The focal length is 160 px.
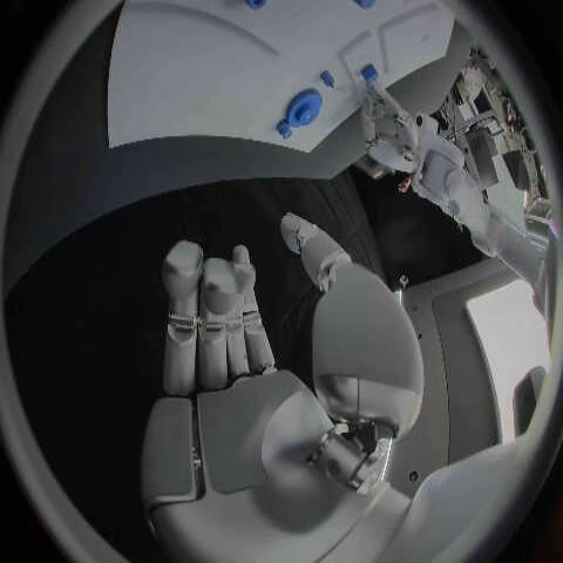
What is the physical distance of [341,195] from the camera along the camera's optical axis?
173.9cm

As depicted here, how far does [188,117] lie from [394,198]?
3308mm

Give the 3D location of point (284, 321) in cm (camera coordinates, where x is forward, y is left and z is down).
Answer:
(73.6, -3.7, 15.1)

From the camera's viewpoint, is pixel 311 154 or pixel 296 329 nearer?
pixel 311 154

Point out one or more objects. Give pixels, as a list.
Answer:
- board (211,82)

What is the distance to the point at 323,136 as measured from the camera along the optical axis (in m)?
0.300

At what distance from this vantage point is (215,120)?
143 millimetres

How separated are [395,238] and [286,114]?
3315 millimetres

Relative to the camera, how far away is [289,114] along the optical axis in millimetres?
182

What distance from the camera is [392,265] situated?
273.3 cm

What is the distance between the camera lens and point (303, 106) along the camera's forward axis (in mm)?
171

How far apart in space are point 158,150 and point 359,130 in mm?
488

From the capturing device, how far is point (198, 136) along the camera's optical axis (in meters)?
0.152

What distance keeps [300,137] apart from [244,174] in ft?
0.432

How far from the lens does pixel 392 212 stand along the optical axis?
2.397m

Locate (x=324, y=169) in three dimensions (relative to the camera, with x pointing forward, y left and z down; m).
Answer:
(0.544, -0.186, -0.349)

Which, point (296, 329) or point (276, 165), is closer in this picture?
point (276, 165)

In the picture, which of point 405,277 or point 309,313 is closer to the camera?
point 309,313
